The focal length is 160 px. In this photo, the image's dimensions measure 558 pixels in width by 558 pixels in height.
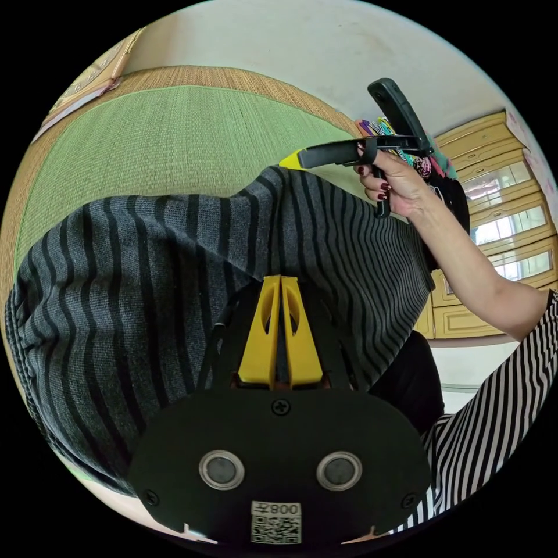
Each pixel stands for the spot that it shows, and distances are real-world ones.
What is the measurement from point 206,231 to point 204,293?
53 millimetres

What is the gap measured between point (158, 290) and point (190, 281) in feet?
0.095

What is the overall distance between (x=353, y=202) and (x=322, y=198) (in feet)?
0.259

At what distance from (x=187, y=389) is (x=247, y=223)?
0.514 ft

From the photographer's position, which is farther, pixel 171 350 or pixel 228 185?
pixel 228 185

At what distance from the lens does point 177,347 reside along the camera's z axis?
0.372 ft

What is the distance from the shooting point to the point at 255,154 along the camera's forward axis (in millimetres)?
219

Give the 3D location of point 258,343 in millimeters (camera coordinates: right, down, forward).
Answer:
(-12, 28, 76)

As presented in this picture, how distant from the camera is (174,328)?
11.3 cm

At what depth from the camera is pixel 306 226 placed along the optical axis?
0.626ft

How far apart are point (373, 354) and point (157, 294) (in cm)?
28.7

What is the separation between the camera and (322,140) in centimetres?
34.3

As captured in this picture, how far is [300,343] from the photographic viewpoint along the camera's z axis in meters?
0.076

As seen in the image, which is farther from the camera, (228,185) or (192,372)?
(228,185)

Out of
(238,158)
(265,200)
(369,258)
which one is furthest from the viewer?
(369,258)

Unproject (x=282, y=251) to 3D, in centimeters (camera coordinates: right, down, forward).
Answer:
(-0.1, -3.5, 17.3)

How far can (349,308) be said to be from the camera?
20.7cm

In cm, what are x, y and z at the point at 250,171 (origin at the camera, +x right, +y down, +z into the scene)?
(-4.8, -17.0, 20.9)

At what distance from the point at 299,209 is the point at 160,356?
8.21 inches

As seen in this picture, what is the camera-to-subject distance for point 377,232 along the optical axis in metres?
0.308

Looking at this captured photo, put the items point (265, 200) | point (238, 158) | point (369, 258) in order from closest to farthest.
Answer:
point (265, 200)
point (238, 158)
point (369, 258)

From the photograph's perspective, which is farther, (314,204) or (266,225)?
(314,204)

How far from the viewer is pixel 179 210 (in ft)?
0.335
